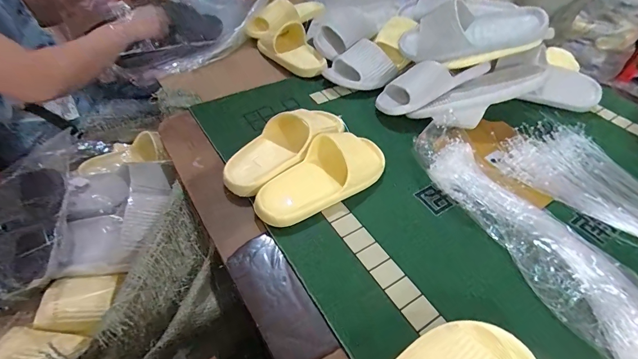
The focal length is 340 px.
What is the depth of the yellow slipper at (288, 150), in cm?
58.0
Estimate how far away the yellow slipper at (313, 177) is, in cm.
53.4
